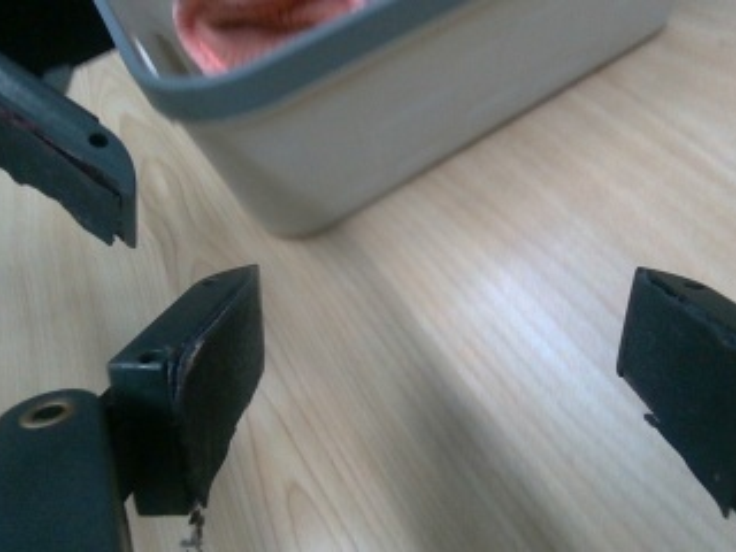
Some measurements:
<question>Determine whether the surface at x=451, y=470 or the bin seen at x=422, y=113 is closer to the camera.</question>
<answer>The surface at x=451, y=470</answer>
<question>what is distance of the surface at x=399, y=270 to the camera</question>
<answer>0.209m</answer>
<question>How far is the bin seen at x=422, y=113 from the surface at x=399, y=270?</question>
<answer>0.066m</answer>
